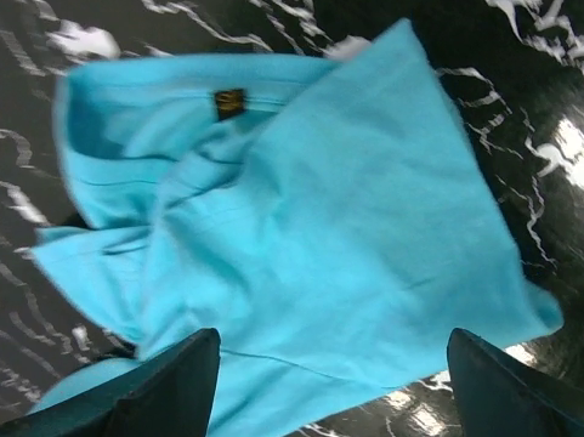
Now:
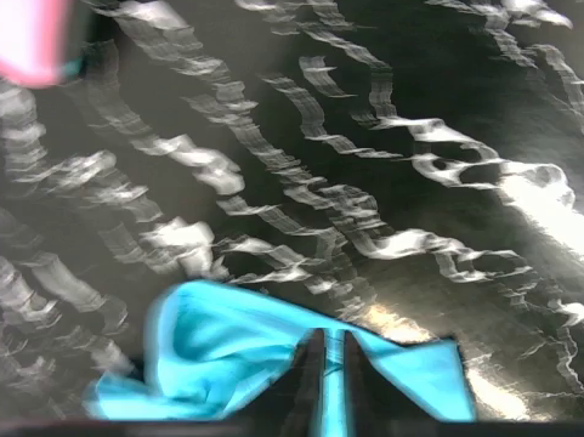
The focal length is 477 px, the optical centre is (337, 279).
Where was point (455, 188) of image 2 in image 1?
out of view
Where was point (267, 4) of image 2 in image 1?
out of view
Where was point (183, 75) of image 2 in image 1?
out of view
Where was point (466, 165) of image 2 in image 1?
out of view
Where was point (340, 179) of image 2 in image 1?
out of view
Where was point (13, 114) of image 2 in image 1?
out of view
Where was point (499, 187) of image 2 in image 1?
out of view
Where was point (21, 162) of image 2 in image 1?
out of view
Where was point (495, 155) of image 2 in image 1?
out of view
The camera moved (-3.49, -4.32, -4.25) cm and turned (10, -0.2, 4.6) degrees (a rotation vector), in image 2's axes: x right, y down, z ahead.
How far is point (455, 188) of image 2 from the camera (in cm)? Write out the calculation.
In image 1: out of view, so can't triangulate
Depth by eye ≈ 25.1 cm
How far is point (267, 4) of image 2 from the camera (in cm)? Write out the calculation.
In image 1: out of view, so can't triangulate
Depth by eye ≈ 24.8 cm
